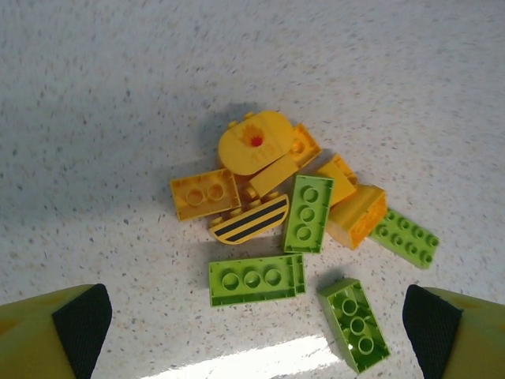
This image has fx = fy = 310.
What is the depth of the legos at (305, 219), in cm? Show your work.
True size ≈ 6.5 cm
Opposite edges: (299, 253), (315, 175)
Size in the image = sqrt((315 - 299)^2 + (253 - 175)^2) = 80 px
Depth = focal length * true size / size in the image = 310 * 6.5 / 80 = 25.2 cm
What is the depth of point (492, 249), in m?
0.299
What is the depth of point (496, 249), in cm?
30.0
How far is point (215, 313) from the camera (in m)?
0.240
